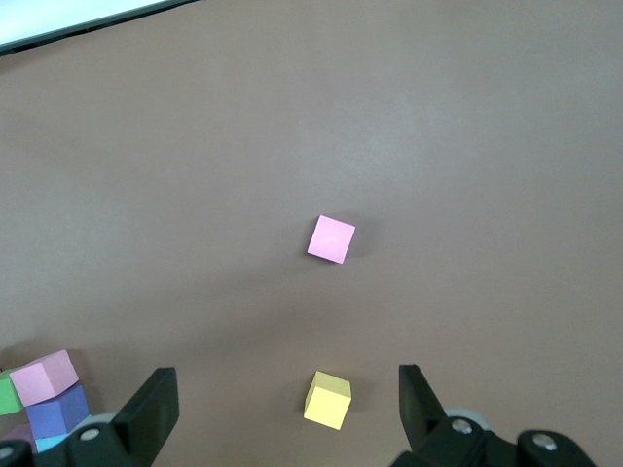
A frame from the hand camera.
[INFO] real distance the spot at (x=240, y=101) to the spot at (x=355, y=110): 0.194 meters.
[INFO] the spot at (x=38, y=394) distance from viewpoint: 0.619 meters.
[INFO] line length the spot at (x=263, y=394) to the spot at (x=139, y=422): 0.608 meters.
[INFO] distance from the spot at (x=335, y=413) to the spot at (x=38, y=394): 0.493 meters.
